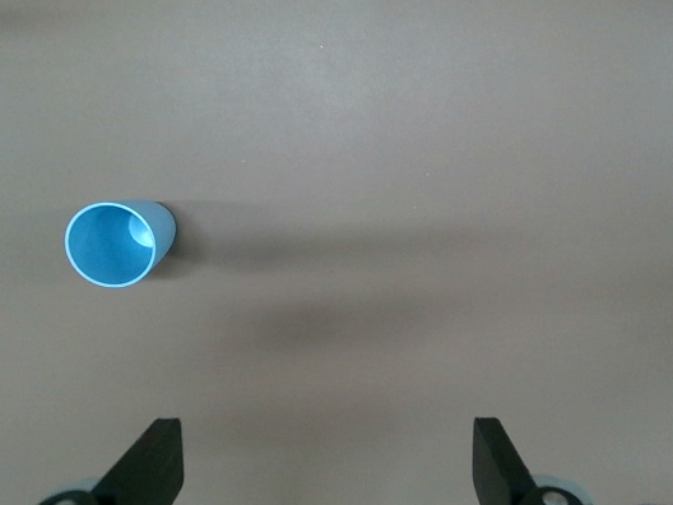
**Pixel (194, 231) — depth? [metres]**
0.548 metres

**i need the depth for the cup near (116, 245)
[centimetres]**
51.7 centimetres

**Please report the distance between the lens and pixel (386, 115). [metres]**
0.519 metres

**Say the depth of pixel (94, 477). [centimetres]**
61.9 centimetres

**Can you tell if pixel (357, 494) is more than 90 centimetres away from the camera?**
No

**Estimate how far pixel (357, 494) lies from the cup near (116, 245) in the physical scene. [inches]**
16.6 inches

